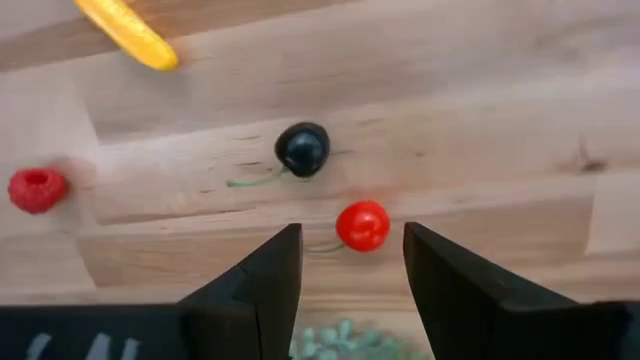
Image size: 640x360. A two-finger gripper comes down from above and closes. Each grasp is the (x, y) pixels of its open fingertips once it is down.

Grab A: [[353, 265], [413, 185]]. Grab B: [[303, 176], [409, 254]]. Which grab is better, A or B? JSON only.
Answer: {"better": "A", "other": "blocked"}

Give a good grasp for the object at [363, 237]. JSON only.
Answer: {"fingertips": [[317, 217], [411, 217]]}

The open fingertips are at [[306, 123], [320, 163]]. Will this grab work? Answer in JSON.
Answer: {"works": false, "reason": "too_narrow"}

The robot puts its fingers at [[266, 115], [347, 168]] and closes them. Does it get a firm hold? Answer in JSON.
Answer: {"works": true}

